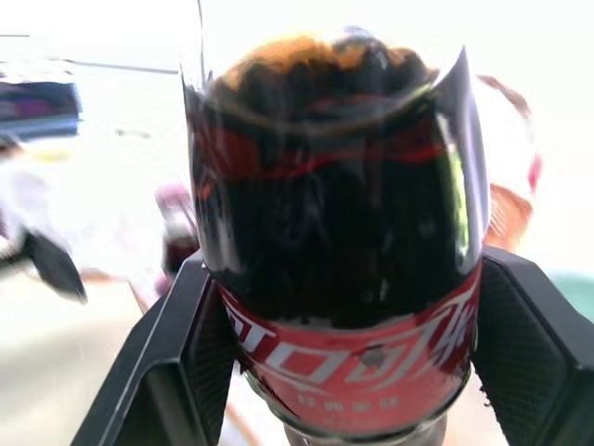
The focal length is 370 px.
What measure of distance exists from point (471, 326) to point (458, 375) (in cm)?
1.0

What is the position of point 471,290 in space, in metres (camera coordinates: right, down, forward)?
(0.030, 0.011, 0.061)

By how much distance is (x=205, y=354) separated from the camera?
0.203 ft

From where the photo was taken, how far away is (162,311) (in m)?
0.064

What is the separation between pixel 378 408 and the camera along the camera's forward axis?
6.2 cm

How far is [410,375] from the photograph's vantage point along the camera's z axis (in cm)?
6.1

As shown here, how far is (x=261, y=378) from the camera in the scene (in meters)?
0.067

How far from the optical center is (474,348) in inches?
2.83

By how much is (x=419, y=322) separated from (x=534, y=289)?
2.4 cm

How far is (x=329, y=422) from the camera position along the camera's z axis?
6.4cm

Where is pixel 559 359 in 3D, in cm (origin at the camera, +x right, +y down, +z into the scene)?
(4.1, 2.1, 5.5)

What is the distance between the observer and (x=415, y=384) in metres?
0.062

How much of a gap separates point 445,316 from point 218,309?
3.9cm

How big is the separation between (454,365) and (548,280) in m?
0.023

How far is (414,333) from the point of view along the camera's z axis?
5.8 centimetres

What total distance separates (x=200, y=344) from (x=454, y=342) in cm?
4.3

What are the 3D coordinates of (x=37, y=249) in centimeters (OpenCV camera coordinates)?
(-17.0, 1.7, 24.0)
